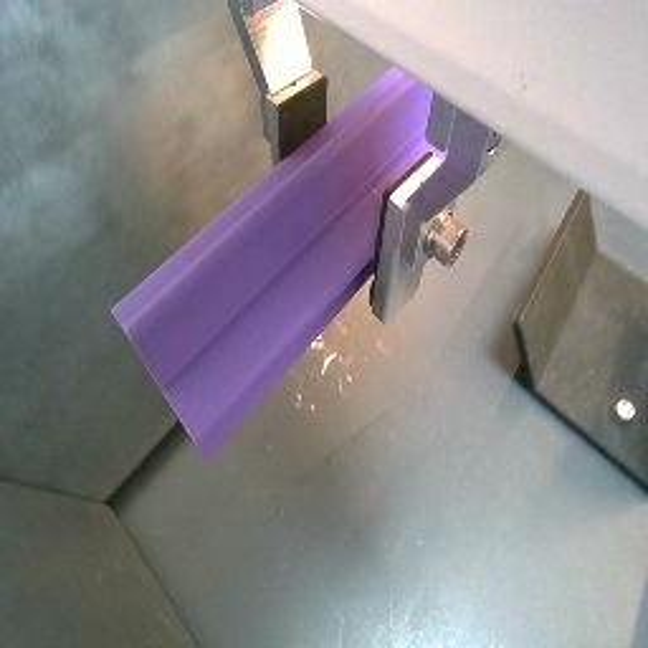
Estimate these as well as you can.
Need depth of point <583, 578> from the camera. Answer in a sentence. Its depth is about 0.204 metres.
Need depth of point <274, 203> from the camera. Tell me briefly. Roughly 0.117 metres from the viewpoint.
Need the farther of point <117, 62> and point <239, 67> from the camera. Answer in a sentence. That would be point <239, 67>.
